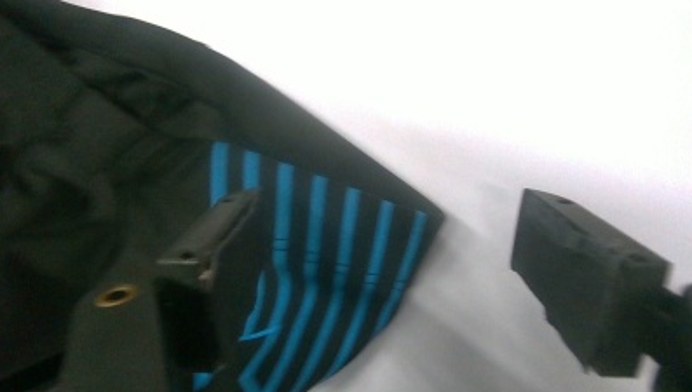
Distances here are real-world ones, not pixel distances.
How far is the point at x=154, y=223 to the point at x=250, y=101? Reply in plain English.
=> About 6.8 cm apart.
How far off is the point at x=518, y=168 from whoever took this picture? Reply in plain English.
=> Roughly 13.4 cm from the viewpoint.
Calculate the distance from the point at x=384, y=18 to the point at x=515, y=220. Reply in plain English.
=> Roughly 12.1 cm in a straight line.
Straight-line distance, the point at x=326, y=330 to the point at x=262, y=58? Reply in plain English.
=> approx 14.9 cm
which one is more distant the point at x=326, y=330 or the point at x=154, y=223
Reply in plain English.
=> The point at x=154, y=223 is the more distant one.
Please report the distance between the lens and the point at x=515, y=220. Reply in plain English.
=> Somewhere near 12.6 cm.
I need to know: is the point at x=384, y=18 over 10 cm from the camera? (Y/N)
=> Y
